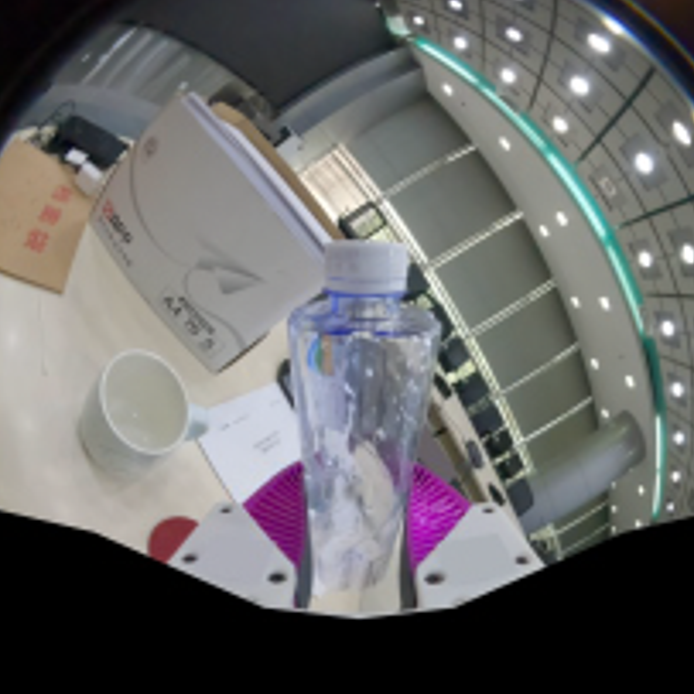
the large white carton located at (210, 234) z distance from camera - 27.5 cm
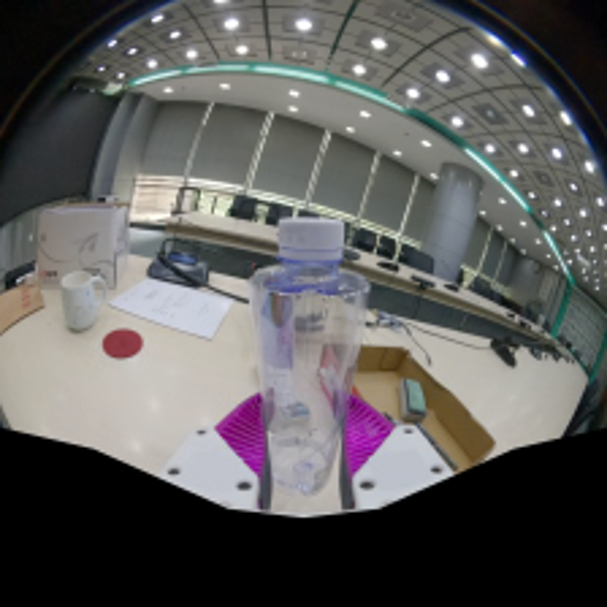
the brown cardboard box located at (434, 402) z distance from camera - 41.6 cm
